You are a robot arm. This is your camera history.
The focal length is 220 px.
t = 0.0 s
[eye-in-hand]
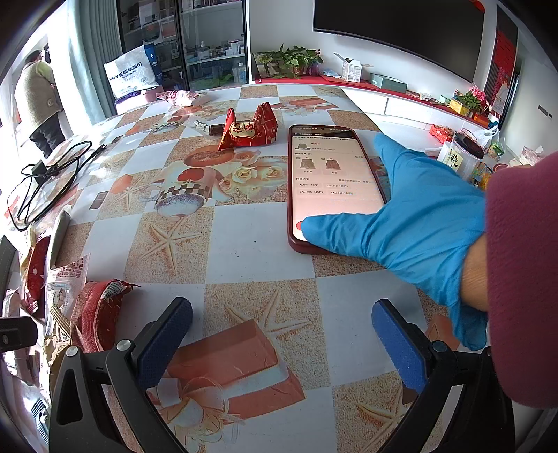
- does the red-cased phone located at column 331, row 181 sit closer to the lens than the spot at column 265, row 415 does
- nope
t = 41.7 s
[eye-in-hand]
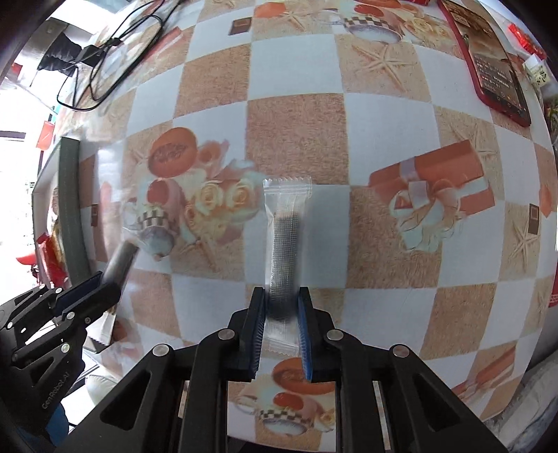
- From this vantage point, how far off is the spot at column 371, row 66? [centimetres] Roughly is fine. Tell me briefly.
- 12 centimeters or so.
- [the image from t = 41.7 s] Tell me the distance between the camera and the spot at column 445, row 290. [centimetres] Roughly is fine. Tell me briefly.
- About 13 centimeters from the camera.
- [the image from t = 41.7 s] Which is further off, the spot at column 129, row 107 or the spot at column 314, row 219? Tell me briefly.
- It's the spot at column 129, row 107.
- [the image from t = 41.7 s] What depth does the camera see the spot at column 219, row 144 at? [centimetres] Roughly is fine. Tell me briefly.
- Maybe 16 centimeters.
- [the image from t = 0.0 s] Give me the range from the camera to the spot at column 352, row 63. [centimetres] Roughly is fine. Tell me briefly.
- About 150 centimeters.
